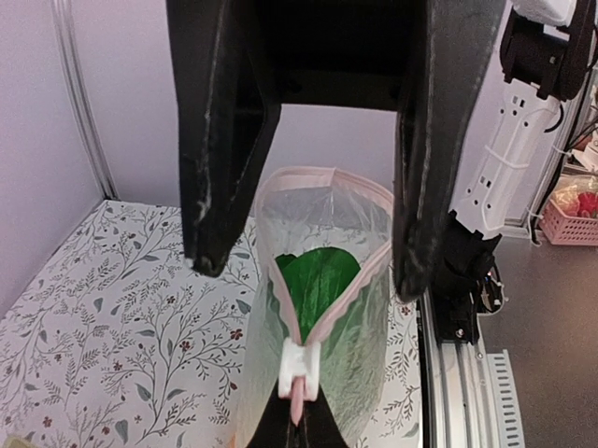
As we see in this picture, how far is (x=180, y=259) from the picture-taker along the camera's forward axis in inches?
21.17

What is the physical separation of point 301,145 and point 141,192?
42.4cm

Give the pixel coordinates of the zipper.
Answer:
[348,296]

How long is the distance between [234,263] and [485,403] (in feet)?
1.454

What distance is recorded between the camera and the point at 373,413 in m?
0.319

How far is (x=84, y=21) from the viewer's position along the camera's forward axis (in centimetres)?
47.4

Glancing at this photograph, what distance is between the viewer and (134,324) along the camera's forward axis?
42.6 cm

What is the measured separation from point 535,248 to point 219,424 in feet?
2.173

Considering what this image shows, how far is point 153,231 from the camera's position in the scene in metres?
0.595

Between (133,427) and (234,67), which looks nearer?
(234,67)

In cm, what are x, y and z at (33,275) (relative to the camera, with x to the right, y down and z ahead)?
(-53.7, 11.4, 49.1)

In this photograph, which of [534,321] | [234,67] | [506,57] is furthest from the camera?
[534,321]

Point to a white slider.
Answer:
(301, 367)

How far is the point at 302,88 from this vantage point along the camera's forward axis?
11.1cm

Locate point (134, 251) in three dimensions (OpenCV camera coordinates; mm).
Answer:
(-308, 60, 551)

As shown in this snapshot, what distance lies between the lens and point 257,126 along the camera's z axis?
102 millimetres

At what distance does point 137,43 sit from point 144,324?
51.3 cm

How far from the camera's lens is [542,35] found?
0.226 m

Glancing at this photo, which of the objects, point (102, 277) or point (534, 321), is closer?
point (534, 321)
